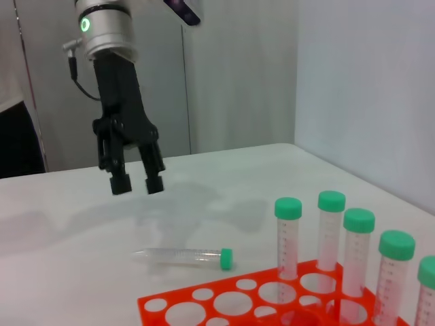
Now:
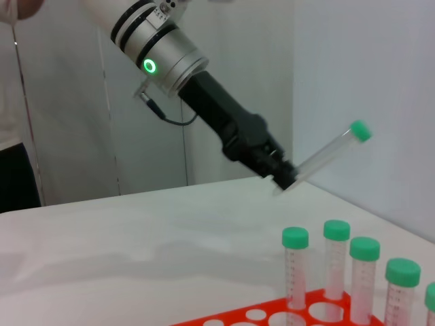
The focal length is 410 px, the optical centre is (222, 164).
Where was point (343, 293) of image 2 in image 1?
[336, 264]
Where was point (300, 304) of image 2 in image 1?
[291, 275]
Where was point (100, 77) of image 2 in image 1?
hidden
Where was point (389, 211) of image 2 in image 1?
[390, 182]
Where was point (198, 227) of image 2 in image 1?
[196, 196]
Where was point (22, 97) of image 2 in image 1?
[23, 61]
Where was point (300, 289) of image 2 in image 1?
[291, 260]
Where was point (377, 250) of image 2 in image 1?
[372, 222]
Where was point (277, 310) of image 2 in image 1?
[268, 280]
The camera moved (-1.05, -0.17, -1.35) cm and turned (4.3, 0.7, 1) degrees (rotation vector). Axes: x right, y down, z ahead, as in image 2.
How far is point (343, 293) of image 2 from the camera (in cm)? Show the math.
In image 1: (336, 264)
Lens distortion: small
Without the rotation = (336, 264) rotated by (-4.3, -0.7, -1) degrees = (335, 295)
Parallax in x = 335 - 343 = -8 px, too small to triangulate
Estimated depth ≈ 36.9 cm
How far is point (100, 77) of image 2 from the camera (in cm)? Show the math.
In image 1: hidden, so can't triangulate
Estimated depth ≈ 193.9 cm
